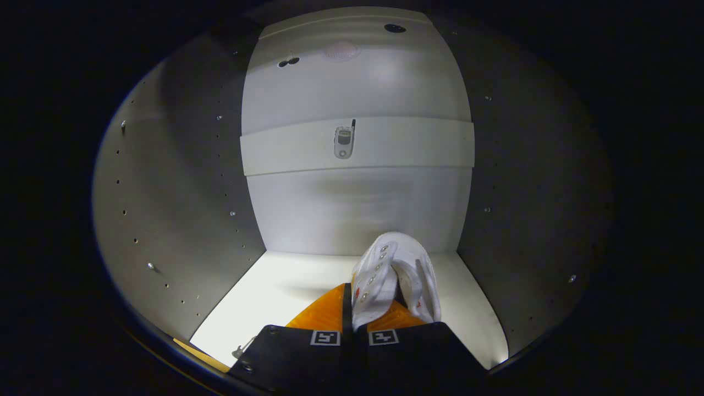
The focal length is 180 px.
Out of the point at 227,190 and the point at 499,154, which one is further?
the point at 227,190

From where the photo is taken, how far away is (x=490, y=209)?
0.166 meters

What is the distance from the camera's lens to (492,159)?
0.153 meters

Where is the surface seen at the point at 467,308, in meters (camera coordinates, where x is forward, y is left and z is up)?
(0.139, -0.124, -0.133)

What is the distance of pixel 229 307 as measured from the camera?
0.480ft

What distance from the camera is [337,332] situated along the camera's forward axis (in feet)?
0.214

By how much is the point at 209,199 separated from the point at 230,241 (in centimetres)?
7.4

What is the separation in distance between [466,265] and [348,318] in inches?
8.09

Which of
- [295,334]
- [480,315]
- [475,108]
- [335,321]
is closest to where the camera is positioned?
[295,334]

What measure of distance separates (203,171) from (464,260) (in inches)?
14.73

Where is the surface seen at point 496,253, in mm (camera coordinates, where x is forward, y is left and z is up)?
(146, -154, -61)

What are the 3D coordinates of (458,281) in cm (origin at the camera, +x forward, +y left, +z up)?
(18.5, -13.2, -11.2)

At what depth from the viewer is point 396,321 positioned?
7.7 centimetres

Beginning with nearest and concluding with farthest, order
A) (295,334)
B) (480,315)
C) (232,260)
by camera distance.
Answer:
(295,334) < (480,315) < (232,260)

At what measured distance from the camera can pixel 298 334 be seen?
6.0cm

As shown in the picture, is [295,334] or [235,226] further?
[235,226]

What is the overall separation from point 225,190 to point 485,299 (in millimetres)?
370

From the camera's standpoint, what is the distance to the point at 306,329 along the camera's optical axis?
0.066 meters

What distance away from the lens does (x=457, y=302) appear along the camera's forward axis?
15.3cm

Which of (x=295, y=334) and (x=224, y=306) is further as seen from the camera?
(x=224, y=306)

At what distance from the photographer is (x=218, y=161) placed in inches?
7.11

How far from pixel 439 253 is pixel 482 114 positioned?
23.4cm

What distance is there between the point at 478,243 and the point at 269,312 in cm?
27.0
